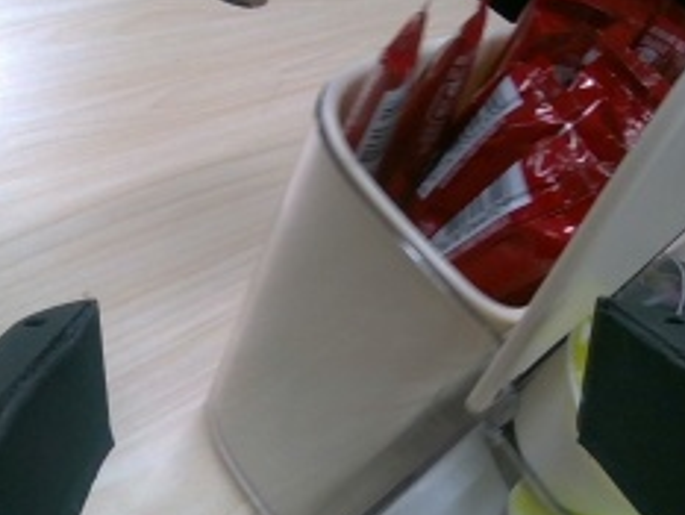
pixel (110, 172) depth (from camera) = 29.7 cm
pixel (386, 392) depth value = 14.5 cm
distance camera to pixel (69, 228) = 26.6 cm
farther from camera (pixel (468, 92) vs pixel (192, 384)) = pixel (192, 384)
measured depth of pixel (210, 19) = 42.1 cm
